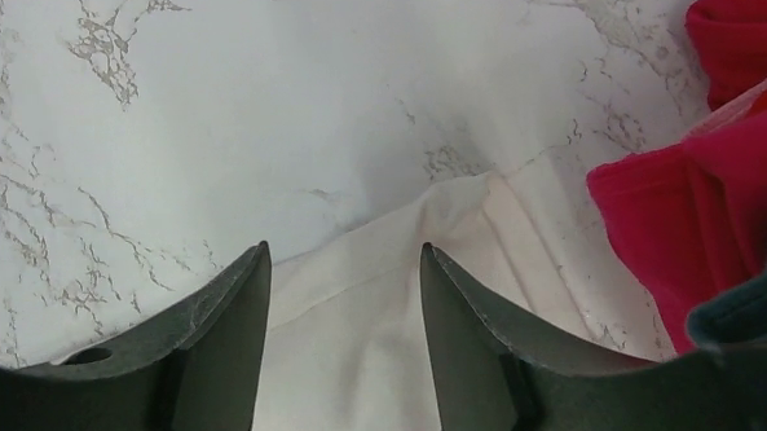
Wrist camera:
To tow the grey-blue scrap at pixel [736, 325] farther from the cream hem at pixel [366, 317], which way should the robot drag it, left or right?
Right

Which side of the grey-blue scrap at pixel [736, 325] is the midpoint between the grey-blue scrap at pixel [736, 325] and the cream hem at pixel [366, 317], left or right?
Left

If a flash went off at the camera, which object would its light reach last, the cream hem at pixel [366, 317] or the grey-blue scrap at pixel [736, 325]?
The cream hem

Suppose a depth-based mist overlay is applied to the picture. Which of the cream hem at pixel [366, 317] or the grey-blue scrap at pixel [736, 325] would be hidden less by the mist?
The grey-blue scrap

